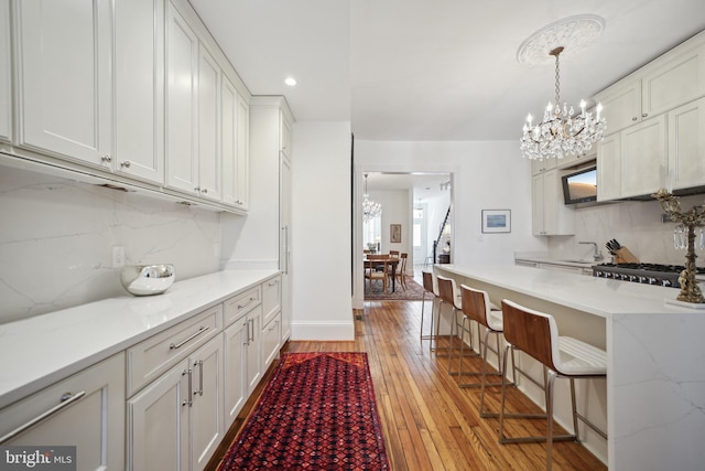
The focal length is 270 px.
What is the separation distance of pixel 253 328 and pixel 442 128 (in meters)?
3.89

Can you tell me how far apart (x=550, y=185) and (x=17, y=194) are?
560 cm

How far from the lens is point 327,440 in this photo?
5.20 ft

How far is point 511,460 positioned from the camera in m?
1.45

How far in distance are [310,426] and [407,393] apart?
0.80 meters

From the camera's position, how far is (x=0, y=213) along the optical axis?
97 cm

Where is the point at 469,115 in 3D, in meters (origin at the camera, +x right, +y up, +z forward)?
(1.63, 1.67, 3.77)

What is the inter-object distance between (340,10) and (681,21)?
2659 millimetres

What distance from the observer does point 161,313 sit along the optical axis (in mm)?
1084

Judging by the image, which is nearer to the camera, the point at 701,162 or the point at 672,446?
the point at 672,446

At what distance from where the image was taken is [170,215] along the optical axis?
188cm

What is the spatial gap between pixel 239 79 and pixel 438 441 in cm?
312

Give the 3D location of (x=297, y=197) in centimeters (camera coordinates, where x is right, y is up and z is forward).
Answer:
(-65, 45, 324)

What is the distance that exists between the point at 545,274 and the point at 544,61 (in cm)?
197

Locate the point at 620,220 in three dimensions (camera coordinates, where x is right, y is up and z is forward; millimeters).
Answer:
(3463, 199, 3500)

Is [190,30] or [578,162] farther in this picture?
[578,162]

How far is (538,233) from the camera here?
4625 millimetres

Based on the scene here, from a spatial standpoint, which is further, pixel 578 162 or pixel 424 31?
pixel 578 162

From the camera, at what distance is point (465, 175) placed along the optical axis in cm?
482

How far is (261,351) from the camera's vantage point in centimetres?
208

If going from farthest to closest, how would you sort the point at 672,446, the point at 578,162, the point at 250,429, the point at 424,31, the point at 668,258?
the point at 578,162 > the point at 668,258 > the point at 424,31 > the point at 250,429 > the point at 672,446

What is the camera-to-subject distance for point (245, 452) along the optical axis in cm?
149

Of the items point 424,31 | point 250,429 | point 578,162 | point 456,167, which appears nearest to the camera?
point 250,429
